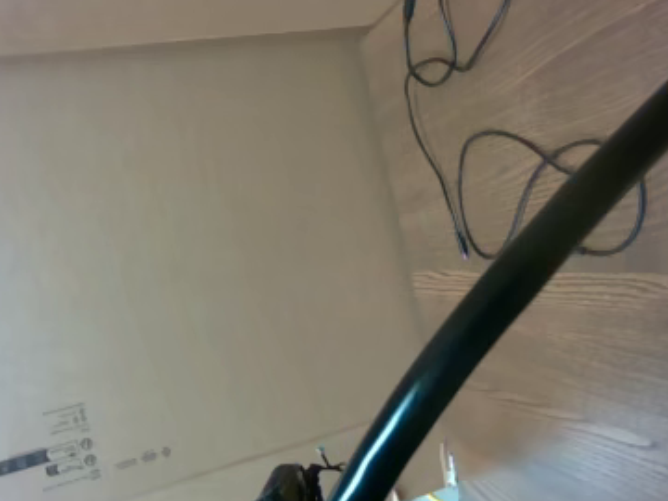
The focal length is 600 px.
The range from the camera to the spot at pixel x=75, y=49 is 786mm.
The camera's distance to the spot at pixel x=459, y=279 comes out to 834mm.
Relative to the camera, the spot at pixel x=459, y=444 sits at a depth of 943mm.
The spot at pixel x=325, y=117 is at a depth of 977mm.
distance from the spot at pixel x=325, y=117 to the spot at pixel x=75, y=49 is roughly 377mm
